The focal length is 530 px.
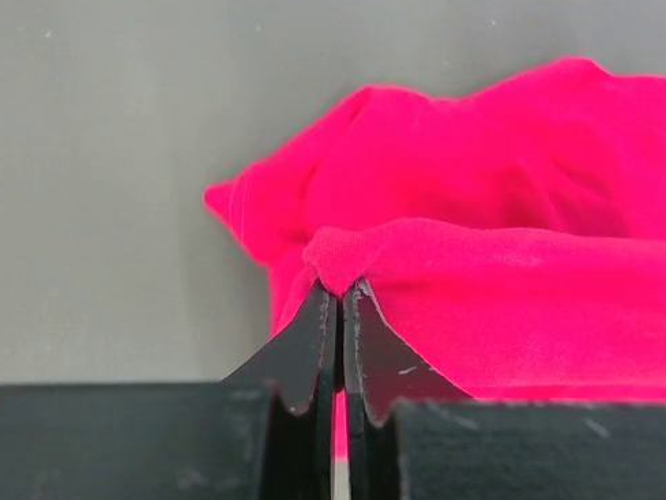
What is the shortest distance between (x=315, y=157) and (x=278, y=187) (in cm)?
2.5

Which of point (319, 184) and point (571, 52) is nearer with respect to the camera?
point (319, 184)

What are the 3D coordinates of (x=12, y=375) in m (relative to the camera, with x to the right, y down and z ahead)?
(-0.163, 0.064, 0.274)

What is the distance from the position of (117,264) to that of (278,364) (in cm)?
21.8

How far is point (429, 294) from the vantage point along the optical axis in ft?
0.54

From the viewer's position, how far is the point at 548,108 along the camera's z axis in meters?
0.29

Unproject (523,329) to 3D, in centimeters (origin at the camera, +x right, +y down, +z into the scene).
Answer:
(6.6, 2.7, 18.5)

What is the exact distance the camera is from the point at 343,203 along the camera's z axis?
27.5cm

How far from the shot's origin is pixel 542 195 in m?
0.28

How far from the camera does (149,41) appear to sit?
281mm

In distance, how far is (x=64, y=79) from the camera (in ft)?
0.91

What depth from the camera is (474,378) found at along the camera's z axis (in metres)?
0.18

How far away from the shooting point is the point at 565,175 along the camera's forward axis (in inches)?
11.47

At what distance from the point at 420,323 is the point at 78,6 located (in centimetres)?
25.1

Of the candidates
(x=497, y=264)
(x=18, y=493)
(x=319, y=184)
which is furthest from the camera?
(x=319, y=184)

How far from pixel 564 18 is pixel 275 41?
0.17 meters

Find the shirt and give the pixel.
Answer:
[534, 224]
